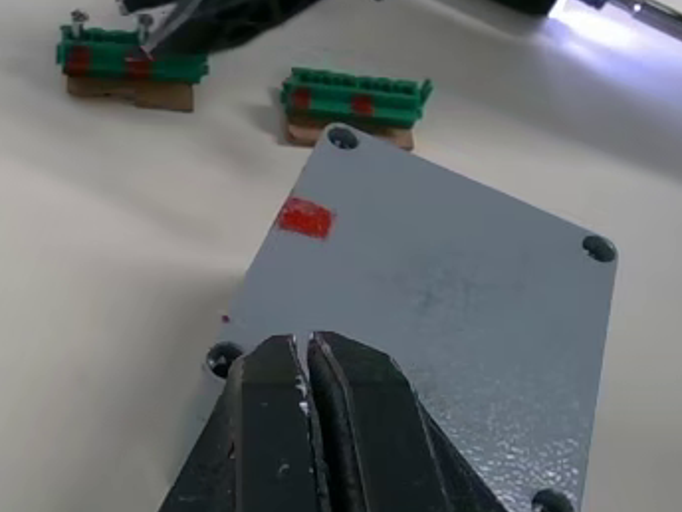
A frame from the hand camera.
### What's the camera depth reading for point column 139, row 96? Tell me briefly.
Maybe 251 mm.

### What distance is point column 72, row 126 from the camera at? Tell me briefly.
244 mm or so.

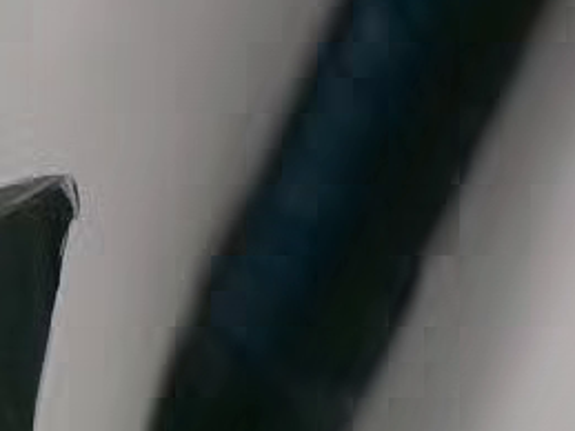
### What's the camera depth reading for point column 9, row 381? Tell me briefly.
Maybe 86 mm.

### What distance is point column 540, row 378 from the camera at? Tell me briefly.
172 mm or so.

